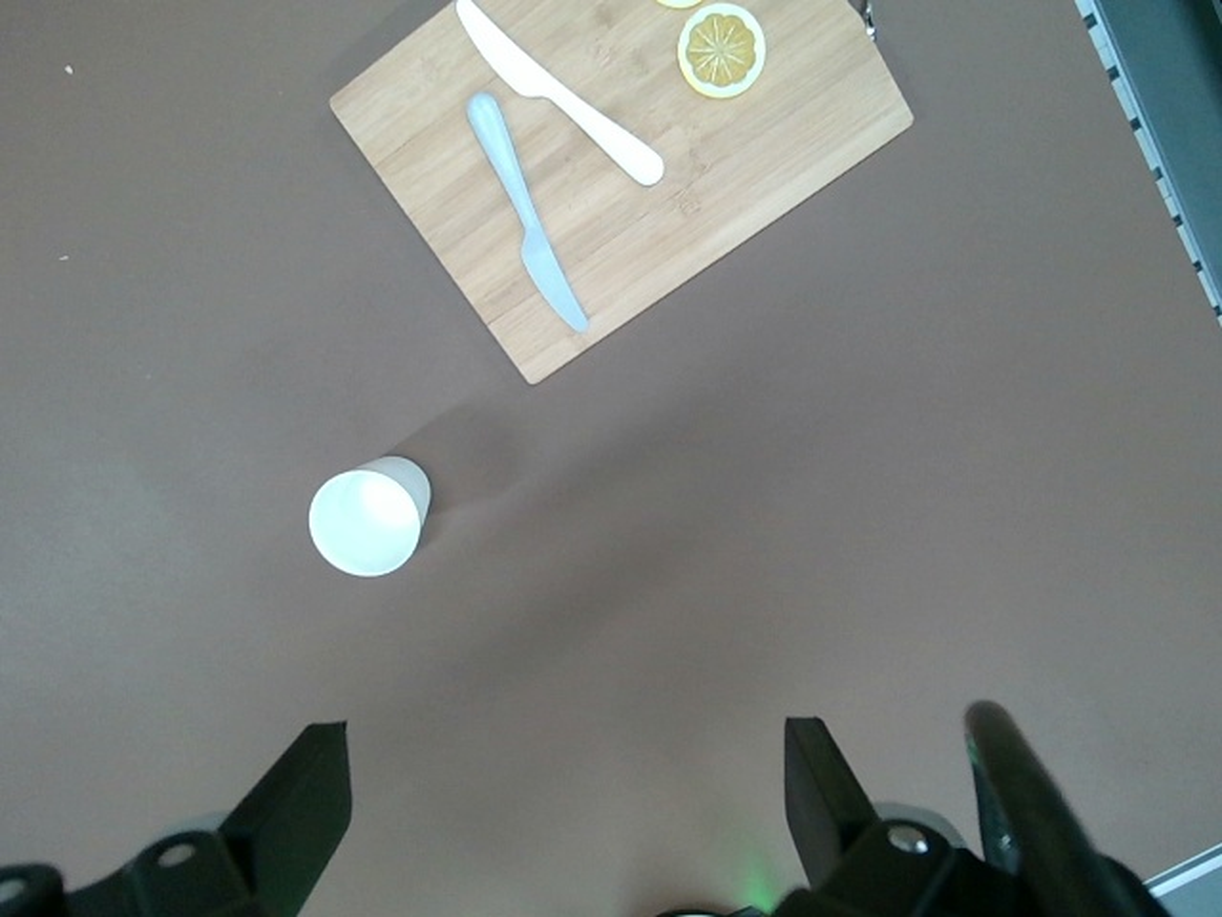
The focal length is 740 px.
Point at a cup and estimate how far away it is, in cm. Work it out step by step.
Pixel: (367, 514)
Endpoints: (355, 470), (393, 569)
Span in pixels = √((393 − 355)² + (569 − 470)²) = 106 px
True span ≈ 7.4 cm
Depth = focal length × true span / span in pixels = 740 × 7.4 / 106 = 51.7 cm
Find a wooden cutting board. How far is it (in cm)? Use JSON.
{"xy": [753, 153], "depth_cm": 51.3}
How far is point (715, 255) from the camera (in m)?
0.531
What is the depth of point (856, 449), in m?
0.579
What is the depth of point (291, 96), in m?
0.510
